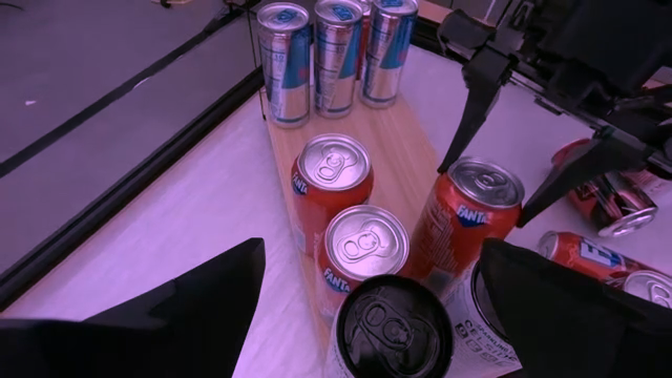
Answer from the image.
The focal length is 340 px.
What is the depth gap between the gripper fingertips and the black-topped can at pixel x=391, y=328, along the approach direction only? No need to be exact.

Approximately 29 millimetres.

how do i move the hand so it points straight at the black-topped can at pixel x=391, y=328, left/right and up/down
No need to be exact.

Just 14 millimetres right and 57 millimetres down.

